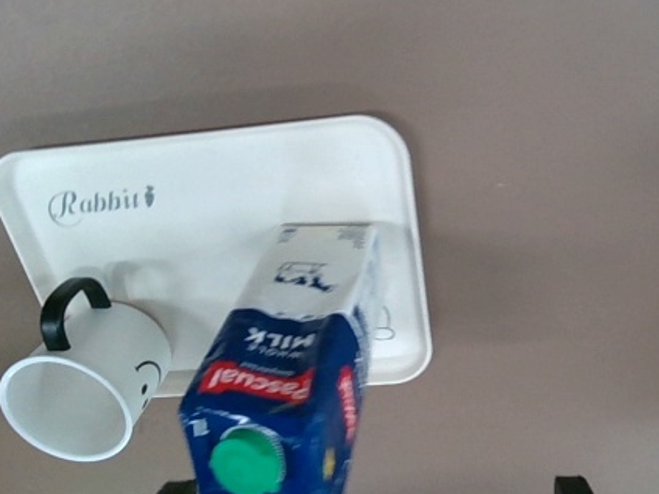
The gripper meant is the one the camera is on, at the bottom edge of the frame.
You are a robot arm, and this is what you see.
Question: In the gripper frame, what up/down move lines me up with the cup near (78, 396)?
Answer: Down: 79 millimeters.

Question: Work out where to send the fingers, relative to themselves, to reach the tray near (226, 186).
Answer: Left: 125 millimeters, up: 86 millimeters, forward: 288 millimeters.

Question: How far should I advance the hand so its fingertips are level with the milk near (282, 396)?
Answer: 131 millimeters.

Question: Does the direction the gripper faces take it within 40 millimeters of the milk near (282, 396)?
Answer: No.

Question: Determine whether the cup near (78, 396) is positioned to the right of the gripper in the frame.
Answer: No.

